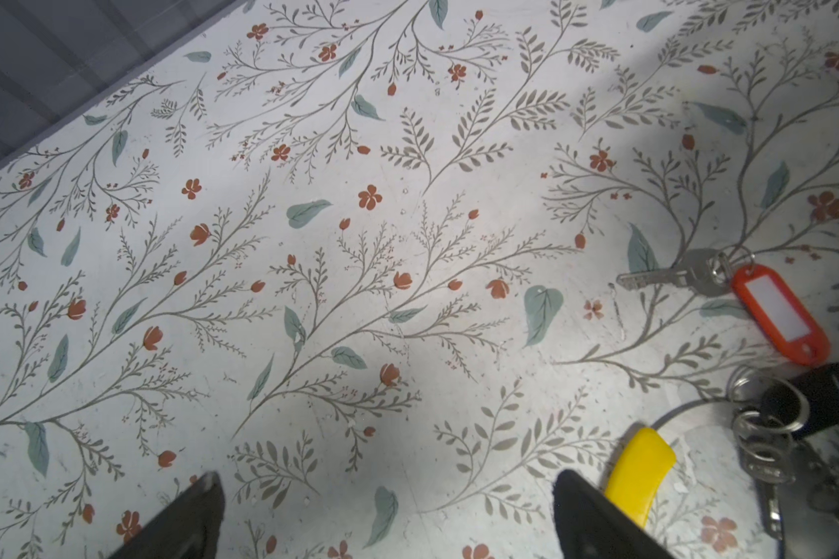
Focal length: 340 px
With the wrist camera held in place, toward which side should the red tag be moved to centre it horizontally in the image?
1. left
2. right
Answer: 1
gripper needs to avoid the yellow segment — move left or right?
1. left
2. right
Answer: 1
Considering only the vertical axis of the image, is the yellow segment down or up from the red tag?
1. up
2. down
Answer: 2
